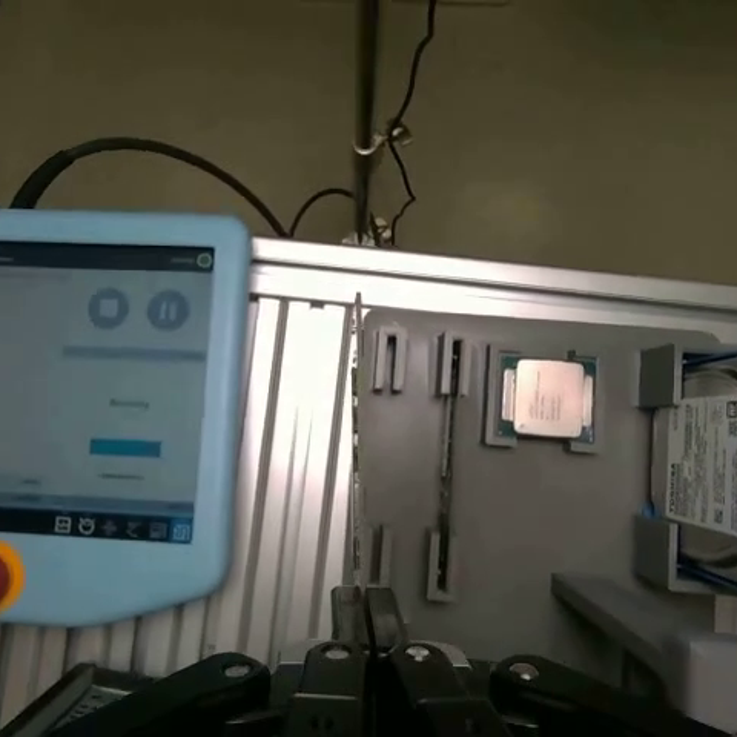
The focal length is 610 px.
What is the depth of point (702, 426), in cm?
29.9
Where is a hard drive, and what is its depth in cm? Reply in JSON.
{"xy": [731, 459], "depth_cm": 27.6}
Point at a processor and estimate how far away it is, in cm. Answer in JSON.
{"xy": [545, 399], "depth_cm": 33.8}
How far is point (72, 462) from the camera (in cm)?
33.0
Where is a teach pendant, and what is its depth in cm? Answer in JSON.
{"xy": [11, 415], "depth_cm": 33.6}
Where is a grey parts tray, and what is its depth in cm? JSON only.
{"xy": [516, 522], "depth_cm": 34.5}
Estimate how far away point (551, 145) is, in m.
1.228
